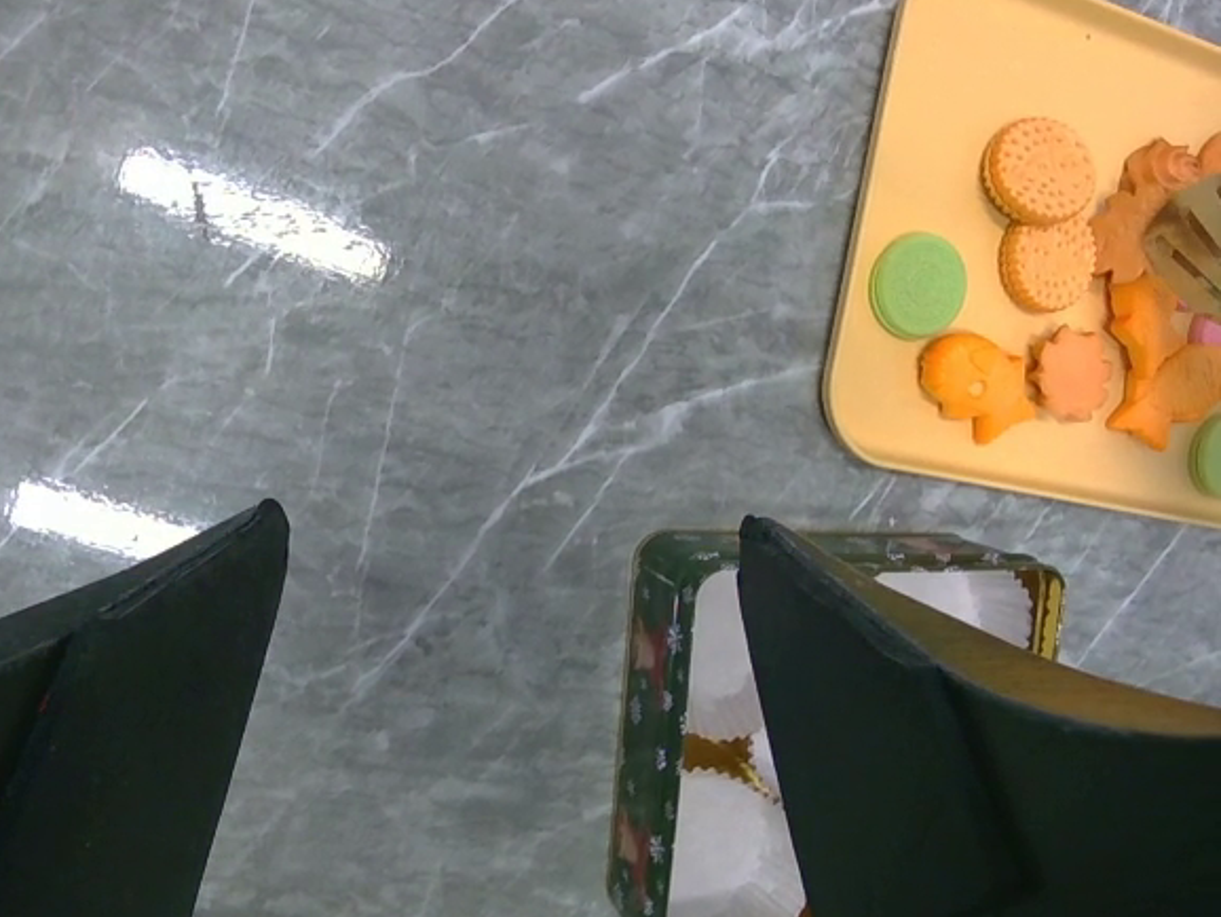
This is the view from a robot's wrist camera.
**Which way sideways should the orange cookie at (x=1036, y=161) move so that it sits halfway across the photo horizontally?**
left

**Would moving the yellow tray at (x=998, y=45) left or right bring it to the horizontal centre of the image?**
left

**Is the orange cookie thinner than 2 cm across? (yes/no)**
no

